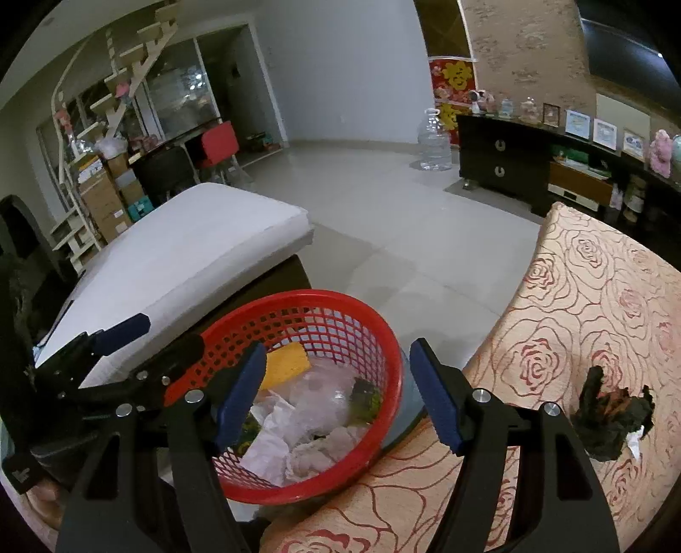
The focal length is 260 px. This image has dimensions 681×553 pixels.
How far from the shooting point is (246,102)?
333.4 centimetres

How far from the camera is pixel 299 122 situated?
9.351 feet

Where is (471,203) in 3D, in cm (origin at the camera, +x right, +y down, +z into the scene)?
(68.4, -39.1, 118.5)

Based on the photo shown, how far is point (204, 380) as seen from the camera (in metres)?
0.24

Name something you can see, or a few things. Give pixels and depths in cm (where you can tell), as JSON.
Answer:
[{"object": "rose-patterned cloth", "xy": [596, 297]}, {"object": "dark crumpled scrap", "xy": [611, 418]}, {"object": "red basket", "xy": [297, 495], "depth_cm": 10.8}]

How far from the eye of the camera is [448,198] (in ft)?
4.18

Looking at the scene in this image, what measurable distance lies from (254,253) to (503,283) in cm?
79.5

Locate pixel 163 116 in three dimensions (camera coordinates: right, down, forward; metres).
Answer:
(-2.123, -1.991, 2.186)

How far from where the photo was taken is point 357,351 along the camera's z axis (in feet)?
0.86

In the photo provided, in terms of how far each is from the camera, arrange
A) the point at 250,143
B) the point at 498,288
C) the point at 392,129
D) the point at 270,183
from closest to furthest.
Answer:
the point at 498,288
the point at 392,129
the point at 270,183
the point at 250,143

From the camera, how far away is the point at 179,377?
0.12 meters

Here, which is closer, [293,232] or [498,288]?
[293,232]

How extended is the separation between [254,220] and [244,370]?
470 mm

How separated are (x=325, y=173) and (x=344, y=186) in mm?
416

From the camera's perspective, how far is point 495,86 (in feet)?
3.43

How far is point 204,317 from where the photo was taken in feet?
1.58

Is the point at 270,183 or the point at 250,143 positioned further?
the point at 250,143

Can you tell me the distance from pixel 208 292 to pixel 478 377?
1.438 ft
